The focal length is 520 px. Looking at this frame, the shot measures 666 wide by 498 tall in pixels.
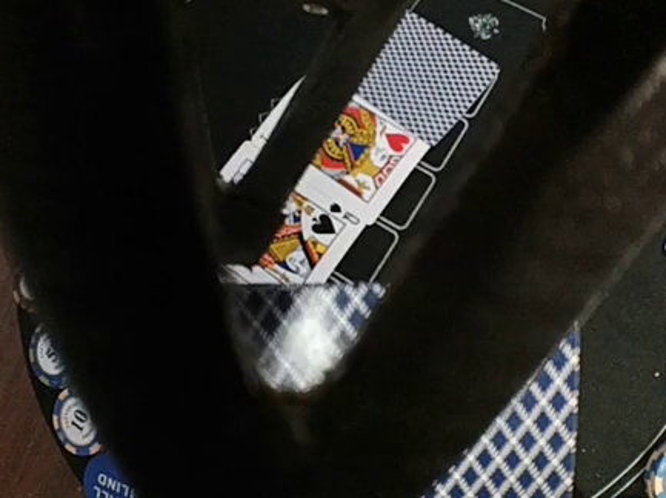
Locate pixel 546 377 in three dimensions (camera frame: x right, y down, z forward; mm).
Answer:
(31, 19, 69)

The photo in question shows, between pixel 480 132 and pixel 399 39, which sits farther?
pixel 399 39

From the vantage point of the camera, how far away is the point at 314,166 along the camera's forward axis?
0.270 metres

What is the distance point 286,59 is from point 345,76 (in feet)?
0.623

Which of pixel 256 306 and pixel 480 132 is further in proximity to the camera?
pixel 480 132

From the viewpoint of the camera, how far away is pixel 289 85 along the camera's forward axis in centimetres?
28.5

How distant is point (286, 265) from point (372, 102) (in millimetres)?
98

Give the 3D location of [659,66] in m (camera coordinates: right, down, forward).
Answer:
(0.019, -0.011, 0.025)

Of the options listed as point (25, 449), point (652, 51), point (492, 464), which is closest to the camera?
point (652, 51)

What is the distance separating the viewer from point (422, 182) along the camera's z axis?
258mm

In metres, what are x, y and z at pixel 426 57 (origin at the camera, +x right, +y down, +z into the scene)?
(0.052, -0.107, 0.272)

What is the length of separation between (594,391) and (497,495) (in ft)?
0.602

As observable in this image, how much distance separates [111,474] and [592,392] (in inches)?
10.06

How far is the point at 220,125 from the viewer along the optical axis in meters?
0.288

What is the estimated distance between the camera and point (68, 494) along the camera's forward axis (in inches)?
10.38

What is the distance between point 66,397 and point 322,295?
25.5 cm

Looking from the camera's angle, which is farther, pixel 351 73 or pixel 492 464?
pixel 351 73

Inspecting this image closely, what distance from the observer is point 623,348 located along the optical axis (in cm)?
22.0

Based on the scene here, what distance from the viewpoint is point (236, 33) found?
301mm

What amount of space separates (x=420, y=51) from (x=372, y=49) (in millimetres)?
180

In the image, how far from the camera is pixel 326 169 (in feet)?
0.879

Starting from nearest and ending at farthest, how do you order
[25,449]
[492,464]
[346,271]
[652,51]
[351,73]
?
[652,51]
[492,464]
[351,73]
[346,271]
[25,449]

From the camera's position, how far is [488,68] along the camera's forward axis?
0.858 ft
